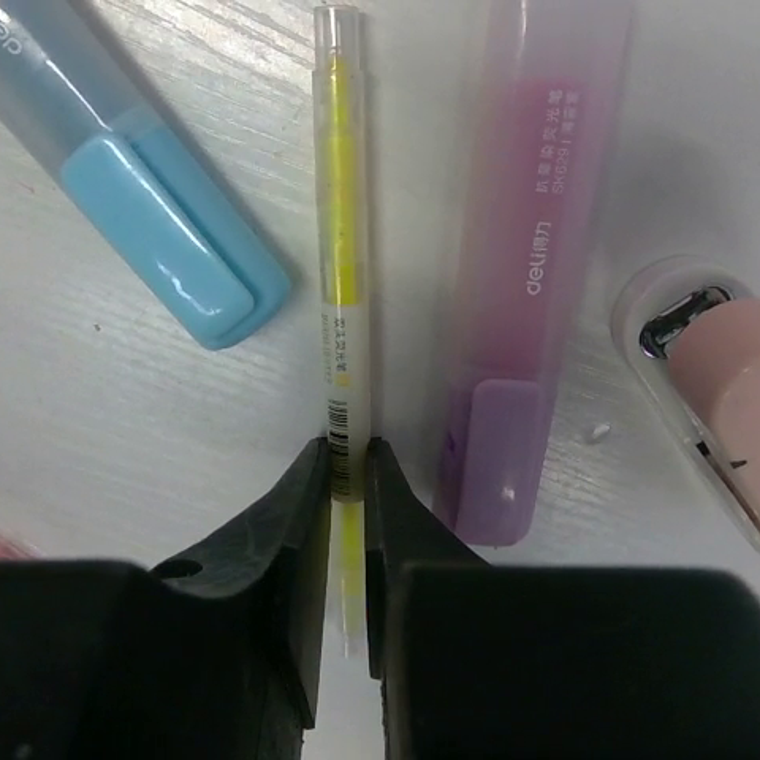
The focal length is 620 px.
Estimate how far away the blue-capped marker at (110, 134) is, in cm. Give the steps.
True size ~ 2.1 cm
Opposite edges: (58, 181), (146, 103)
Size in the image = sqrt((146 - 58)**2 + (181 - 103)**2) = 118 px
Depth = focal length * true size / size in the image = 620 * 2.1 / 118 = 11.0 cm
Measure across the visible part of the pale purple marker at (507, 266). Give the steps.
True size ~ 2.6 cm
Opposite edges: (461, 260), (582, 276)
Size in the image = sqrt((582 - 461)**2 + (276 - 260)**2) = 122 px
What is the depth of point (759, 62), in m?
0.113
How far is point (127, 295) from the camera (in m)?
0.135
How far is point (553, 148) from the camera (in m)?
0.115
